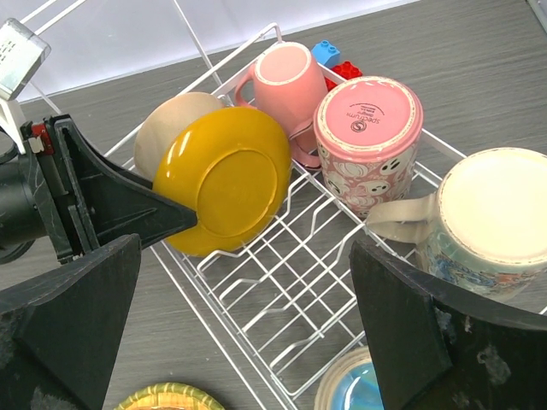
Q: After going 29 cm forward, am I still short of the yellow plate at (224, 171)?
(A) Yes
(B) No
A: B
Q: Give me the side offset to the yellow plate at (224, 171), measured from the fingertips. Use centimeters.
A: 2.0 cm left.
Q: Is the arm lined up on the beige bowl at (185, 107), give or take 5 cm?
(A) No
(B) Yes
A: A
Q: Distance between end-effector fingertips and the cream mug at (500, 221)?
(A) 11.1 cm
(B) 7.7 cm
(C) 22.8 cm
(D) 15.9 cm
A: D
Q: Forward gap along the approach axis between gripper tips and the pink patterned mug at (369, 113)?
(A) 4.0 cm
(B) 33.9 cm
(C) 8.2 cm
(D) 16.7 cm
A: D
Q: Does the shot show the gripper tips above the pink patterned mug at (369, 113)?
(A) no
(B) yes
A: A
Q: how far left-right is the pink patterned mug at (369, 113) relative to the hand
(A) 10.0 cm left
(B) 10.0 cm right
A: B
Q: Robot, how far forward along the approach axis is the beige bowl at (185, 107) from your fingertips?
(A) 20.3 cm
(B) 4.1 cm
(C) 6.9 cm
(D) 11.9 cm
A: A
